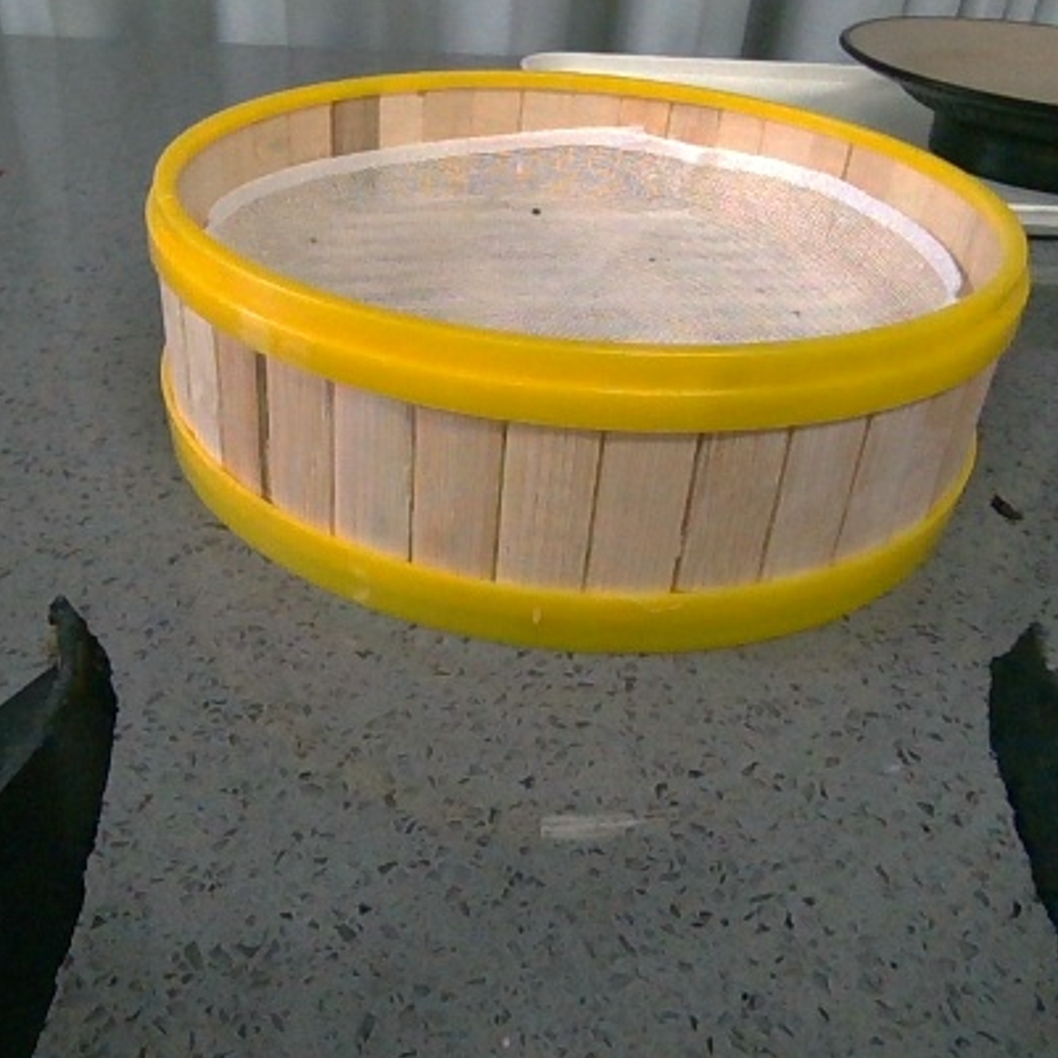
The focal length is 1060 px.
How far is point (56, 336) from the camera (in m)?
0.323
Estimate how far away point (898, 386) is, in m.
0.195
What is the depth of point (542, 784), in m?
0.184
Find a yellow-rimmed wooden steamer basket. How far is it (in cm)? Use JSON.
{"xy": [521, 489], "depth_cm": 19.5}
